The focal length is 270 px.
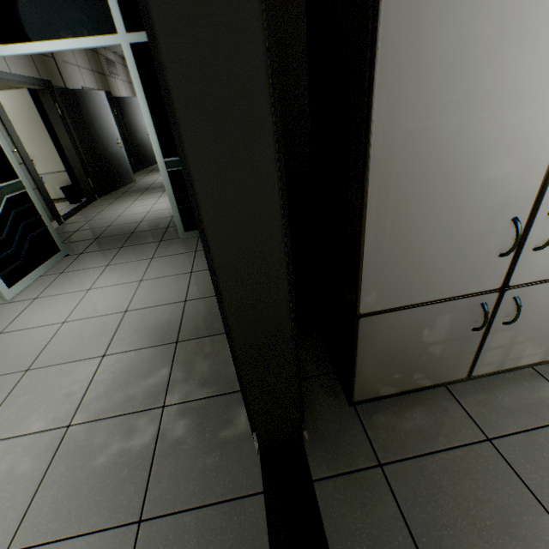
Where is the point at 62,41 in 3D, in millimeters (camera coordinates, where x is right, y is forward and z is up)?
(-1926, 2490, 2113)

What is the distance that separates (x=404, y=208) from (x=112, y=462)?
64.9 inches

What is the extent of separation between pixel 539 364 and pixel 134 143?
10.3m

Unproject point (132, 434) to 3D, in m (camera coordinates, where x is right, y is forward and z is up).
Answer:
(-0.72, 1.40, -0.81)

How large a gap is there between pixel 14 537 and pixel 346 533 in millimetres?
1301

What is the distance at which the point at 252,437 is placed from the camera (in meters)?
1.32

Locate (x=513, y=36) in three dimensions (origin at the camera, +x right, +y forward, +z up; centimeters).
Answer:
(57, 65, 57)

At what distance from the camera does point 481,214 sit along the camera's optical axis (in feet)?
2.93

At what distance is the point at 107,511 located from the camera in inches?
44.4

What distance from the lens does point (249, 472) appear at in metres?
1.20

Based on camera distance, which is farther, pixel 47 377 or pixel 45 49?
pixel 45 49

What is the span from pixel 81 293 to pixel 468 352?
3088 millimetres

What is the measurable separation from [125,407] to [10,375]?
38.7 inches

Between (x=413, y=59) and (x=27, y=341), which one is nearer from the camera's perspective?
(x=413, y=59)

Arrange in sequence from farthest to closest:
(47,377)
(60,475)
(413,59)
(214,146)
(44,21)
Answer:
1. (44,21)
2. (47,377)
3. (60,475)
4. (413,59)
5. (214,146)

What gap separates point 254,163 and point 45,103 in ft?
22.5

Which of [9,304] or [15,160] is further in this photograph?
[15,160]

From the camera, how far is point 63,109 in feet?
17.3

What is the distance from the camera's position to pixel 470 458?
3.78 feet

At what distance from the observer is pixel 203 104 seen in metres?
0.55

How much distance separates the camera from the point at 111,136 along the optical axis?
6.50 metres

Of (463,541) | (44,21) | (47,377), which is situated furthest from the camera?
(44,21)

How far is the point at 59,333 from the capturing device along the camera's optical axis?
2.17 m
